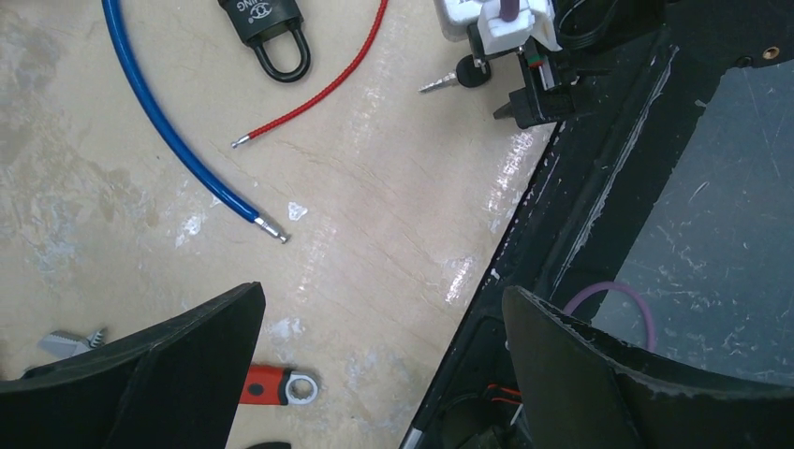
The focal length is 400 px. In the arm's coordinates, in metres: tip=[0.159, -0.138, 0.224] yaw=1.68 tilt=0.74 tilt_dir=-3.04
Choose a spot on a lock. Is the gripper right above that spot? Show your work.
Lock: pixel (272, 22)
Where the gripper would land: (388, 230)
Offset right in the picture ≈ -0.092 m
Offset up in the picture ≈ 0.165 m
Picture right, in the arm's axes = (cos(yaw), sin(yaw)) = (cos(1.68), sin(1.68)) = (-0.109, 0.994)
Picture up, in the arm's axes = (-sin(yaw), cos(yaw)) = (-0.994, -0.109)
Move = offset right × picture right + offset up × picture up = -0.092 × (-0.109, 0.994) + 0.165 × (-0.994, -0.109) = (-0.154, -0.109) m
New position = tip + move = (0.159, -0.138) + (-0.154, -0.109) = (0.005, -0.247) m
Distance to move = √((-0.154)² + (-0.109)²) = 0.189 m
Lined up (within 0.02 m)? 0.189 ≥ 0.02, so no
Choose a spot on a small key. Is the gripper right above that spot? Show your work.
Small key: pixel (464, 72)
Where the gripper would land: (388, 230)
Offset right in the picture ≈ 0.064 m
Offset up in the picture ≈ 0.137 m
Picture right, in the arm's axes = (cos(yaw), sin(yaw)) = (cos(1.68), sin(1.68)) = (-0.109, 0.994)
Picture up, in the arm's axes = (-sin(yaw), cos(yaw)) = (-0.994, -0.109)
Move = offset right × picture right + offset up × picture up = 0.064 × (-0.109, 0.994) + 0.137 × (-0.994, -0.109) = (-0.143, 0.049) m
New position = tip + move = (0.159, -0.138) + (-0.143, 0.049) = (0.016, -0.089) m
Distance to move = √((-0.143)² + 0.049²) = 0.151 m
Lined up (within 0.02 m)? 0.151 ≥ 0.02, so no
